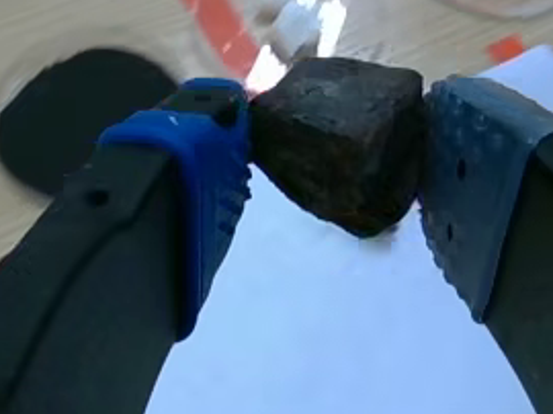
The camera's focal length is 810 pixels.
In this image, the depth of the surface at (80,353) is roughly 9.1 cm.
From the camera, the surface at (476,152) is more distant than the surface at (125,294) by 2.2 cm.
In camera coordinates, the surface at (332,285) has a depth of 32.2 cm.
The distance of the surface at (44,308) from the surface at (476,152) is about 7.0 cm.
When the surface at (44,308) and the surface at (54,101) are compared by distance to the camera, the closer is the surface at (44,308).
